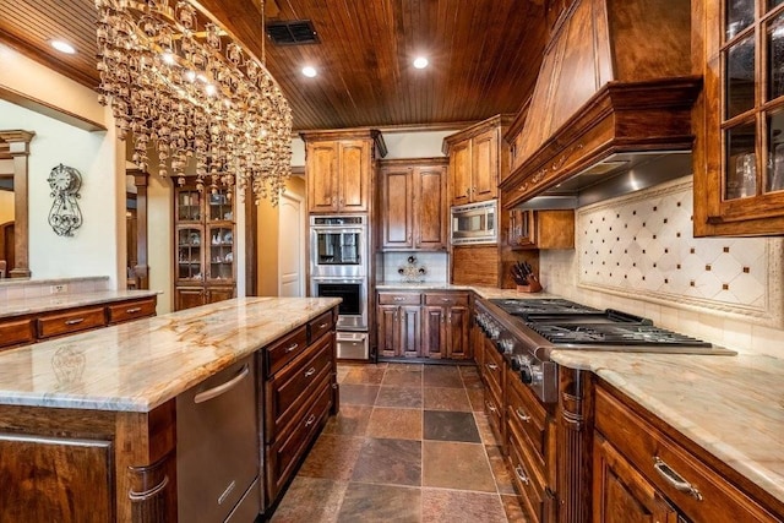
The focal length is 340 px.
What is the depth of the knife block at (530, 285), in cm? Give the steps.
Edge pixels: (516, 286), (541, 286)
True size ~ 25.2 cm
Size in the image = 541 - 516 = 25 px
Distance = focal length * true size / size in the image = 340 * 25.2 / 25 = 342.7 cm
